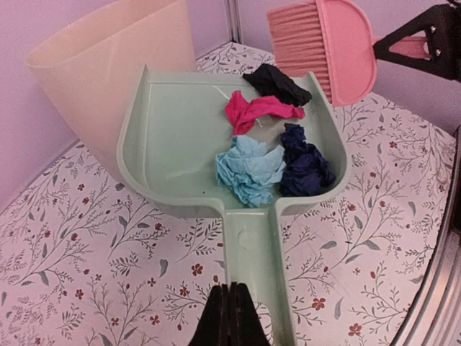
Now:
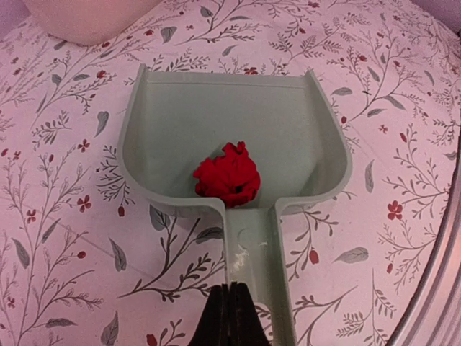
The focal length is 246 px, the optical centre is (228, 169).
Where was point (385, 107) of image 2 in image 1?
[361, 252]
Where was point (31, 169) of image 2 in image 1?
[112, 290]
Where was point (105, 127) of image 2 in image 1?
[166, 272]
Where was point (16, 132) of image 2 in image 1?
[95, 258]
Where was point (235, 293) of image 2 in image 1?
on the gripper
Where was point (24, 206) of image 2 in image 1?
[108, 314]
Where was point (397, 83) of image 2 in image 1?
[378, 225]
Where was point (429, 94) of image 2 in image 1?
[408, 226]
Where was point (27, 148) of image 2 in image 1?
[106, 274]
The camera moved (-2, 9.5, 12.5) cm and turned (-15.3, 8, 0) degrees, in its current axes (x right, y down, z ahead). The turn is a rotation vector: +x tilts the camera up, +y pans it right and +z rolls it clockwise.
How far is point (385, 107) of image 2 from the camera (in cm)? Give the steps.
Match in image 1: (361, 252)
Lens distortion: too large to triangulate
Estimated depth ≈ 21.5 cm
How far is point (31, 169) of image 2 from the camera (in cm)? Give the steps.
Match in image 1: (112, 290)
Lens distortion: too large to triangulate
Estimated depth ≈ 18.8 cm
